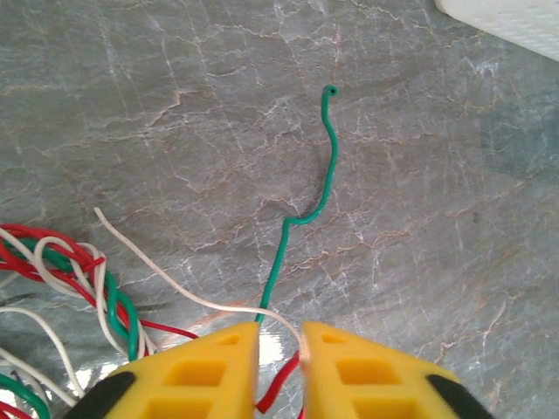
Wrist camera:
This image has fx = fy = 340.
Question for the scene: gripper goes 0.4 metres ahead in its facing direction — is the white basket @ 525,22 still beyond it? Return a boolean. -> false
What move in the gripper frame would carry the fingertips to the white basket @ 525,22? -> Move 13.4 centimetres right, 8.3 centimetres up and 14.7 centimetres forward.
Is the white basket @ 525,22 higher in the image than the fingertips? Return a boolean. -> True.
